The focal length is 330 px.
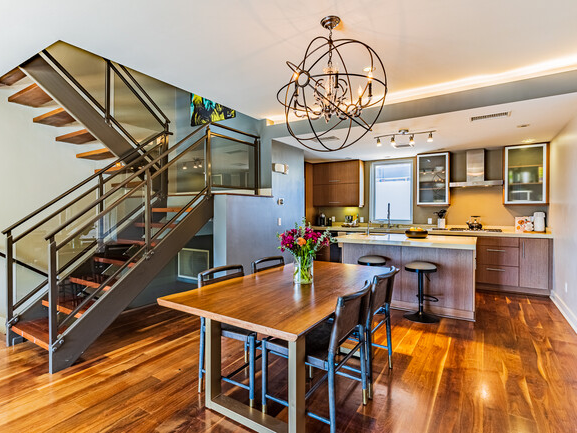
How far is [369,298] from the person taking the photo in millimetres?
2194

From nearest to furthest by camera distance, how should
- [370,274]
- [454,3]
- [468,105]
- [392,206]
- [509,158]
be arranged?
[454,3] < [370,274] < [468,105] < [509,158] < [392,206]

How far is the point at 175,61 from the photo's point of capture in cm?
299

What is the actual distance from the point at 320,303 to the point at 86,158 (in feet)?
13.6

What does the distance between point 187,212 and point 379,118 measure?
2.60 m

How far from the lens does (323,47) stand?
2.81 m

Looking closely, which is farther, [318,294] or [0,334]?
[0,334]

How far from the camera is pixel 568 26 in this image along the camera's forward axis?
2.49 m

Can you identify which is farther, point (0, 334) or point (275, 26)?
point (0, 334)

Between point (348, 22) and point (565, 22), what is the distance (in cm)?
156

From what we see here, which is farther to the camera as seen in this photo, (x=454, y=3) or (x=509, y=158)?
(x=509, y=158)

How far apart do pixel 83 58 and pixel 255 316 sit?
3.54m

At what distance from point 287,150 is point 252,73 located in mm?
2236

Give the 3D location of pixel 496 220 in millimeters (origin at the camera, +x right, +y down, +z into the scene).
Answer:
(3679, 72, 5921)

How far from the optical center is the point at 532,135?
192 inches

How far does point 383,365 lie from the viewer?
2.77 m

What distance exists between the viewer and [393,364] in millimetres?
2804

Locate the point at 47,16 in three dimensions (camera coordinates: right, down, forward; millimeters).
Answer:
(-1690, -1401, 2239)

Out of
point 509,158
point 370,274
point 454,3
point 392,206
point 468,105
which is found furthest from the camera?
point 392,206

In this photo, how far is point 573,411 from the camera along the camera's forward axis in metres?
2.17

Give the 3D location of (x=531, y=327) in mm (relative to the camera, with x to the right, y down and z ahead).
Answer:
(2700, 1236, 3731)

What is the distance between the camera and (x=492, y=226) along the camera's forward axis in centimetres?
595

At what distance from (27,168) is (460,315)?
5.64 meters
